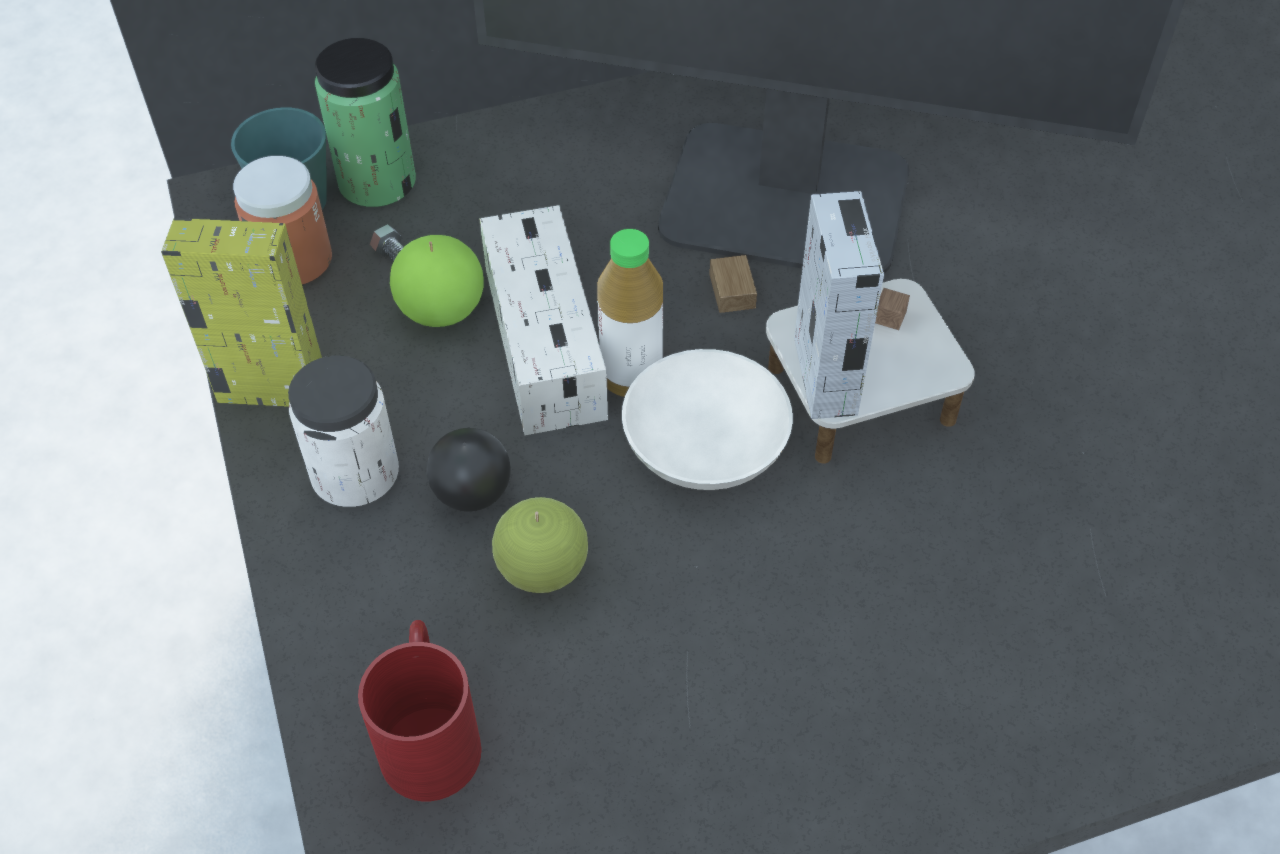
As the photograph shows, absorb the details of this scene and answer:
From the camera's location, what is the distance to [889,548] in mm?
1160

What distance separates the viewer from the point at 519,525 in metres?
1.096

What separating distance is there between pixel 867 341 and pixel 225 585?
131.1cm

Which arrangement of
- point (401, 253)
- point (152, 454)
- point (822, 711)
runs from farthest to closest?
point (152, 454) → point (401, 253) → point (822, 711)

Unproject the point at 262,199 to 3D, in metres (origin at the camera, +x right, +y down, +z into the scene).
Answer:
(-0.324, -0.195, 1.257)

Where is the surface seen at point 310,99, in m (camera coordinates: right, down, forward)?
(-0.367, -0.365, 1.631)

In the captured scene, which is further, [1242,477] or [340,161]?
[340,161]

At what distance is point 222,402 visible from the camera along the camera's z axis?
1251 millimetres

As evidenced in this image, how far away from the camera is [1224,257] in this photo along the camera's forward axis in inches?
53.19

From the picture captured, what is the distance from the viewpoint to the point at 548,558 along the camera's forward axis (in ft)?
3.572

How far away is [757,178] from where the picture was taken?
4.605ft

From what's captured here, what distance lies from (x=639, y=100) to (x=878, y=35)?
1.094 feet

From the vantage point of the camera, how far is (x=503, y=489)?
3.806ft

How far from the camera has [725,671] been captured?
109.5 cm

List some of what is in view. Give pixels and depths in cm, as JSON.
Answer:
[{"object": "box", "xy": [242, 306], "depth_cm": 114.9}]

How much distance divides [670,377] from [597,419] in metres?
0.071

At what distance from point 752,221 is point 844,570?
380 mm

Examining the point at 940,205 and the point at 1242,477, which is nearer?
the point at 1242,477
